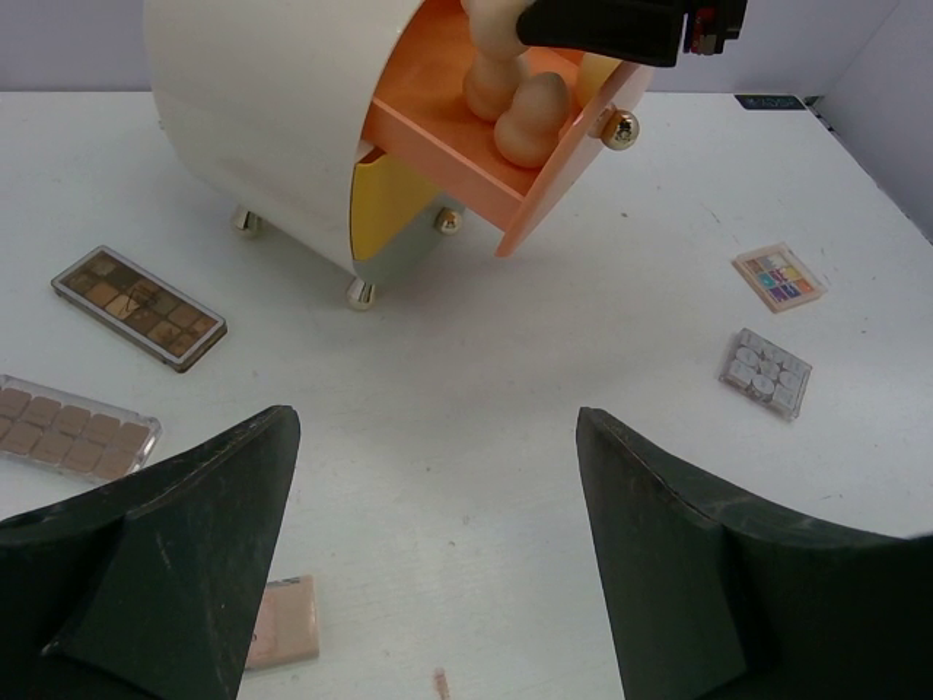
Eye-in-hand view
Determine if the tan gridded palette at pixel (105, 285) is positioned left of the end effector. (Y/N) Y.
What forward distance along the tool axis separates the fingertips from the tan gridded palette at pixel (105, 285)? 9.5 in.
